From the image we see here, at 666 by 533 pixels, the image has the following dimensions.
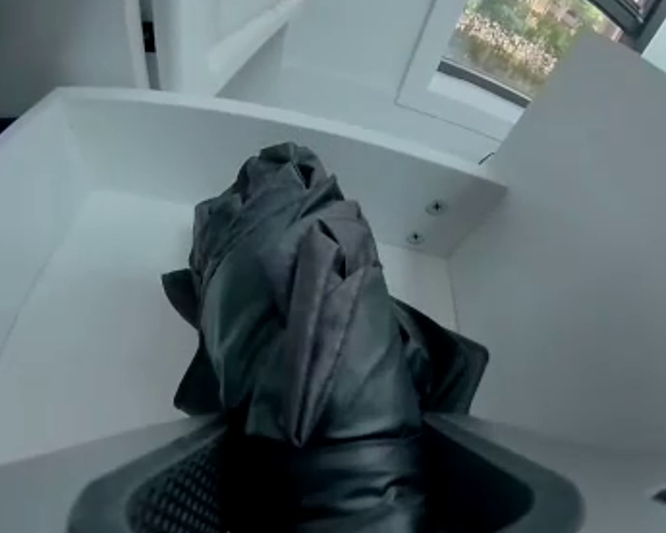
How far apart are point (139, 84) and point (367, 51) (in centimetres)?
93.6

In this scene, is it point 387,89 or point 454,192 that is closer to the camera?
point 454,192

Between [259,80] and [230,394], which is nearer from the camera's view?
[230,394]

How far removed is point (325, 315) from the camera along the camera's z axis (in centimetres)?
9.7

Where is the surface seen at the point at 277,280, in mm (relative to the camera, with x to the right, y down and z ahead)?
(-20, 5, 103)

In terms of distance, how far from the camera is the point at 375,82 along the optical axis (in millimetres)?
914

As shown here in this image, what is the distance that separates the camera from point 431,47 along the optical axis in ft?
2.646

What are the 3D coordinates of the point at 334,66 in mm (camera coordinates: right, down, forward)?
(6, -674, 876)

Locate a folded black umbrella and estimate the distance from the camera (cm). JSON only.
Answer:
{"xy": [296, 313], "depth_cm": 9.6}

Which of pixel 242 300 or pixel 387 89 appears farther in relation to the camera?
pixel 387 89

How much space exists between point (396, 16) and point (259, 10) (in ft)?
2.418

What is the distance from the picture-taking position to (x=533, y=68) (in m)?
1.048

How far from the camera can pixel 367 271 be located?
10.7 centimetres

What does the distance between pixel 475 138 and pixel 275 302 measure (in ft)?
4.051

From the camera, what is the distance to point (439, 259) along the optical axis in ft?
0.780

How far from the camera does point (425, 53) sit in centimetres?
82.4

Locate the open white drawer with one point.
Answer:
[26, 352]

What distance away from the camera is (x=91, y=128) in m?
0.146

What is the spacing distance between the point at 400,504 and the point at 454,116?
1.201m
